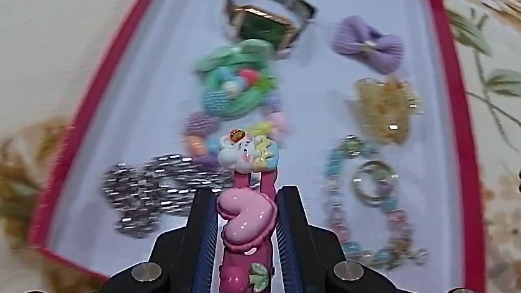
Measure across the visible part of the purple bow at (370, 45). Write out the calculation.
True size ≈ 5.1 cm
Opposite edges: (336, 29), (402, 60)
Size in the image = √((402 − 336)² + (60 − 29)²) = 73 px
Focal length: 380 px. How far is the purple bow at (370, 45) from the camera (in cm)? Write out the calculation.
Depth = focal length × true size ÷ size in the image = 380 × 5.1 ÷ 73 = 26.5 cm
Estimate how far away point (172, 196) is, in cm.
17.8
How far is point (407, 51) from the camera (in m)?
0.277
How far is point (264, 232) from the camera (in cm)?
11.8
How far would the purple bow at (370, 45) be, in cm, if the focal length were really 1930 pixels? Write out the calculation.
Depth = focal length × true size ÷ size in the image = 1930 × 5.1 ÷ 73 = 134.8 cm
